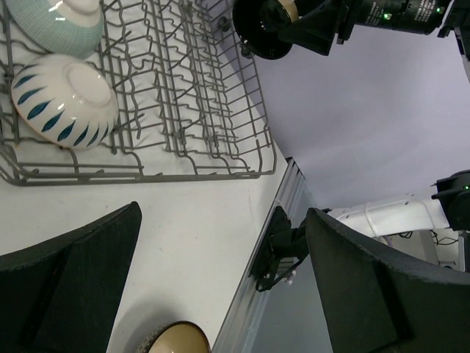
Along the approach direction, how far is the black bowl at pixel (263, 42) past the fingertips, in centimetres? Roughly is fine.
Looks like 39 cm.

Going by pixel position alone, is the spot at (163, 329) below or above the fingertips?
The spot at (163, 329) appears below the fingertips in the image.

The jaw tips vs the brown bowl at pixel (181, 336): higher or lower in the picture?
In the picture, the jaw tips appear higher than the brown bowl at pixel (181, 336).

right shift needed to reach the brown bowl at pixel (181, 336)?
no

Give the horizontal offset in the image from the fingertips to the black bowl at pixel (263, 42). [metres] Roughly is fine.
0.05 m right, more or less.

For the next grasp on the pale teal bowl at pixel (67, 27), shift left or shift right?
I'm going with left.

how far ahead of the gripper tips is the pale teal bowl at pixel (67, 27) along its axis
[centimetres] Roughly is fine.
27 cm ahead.

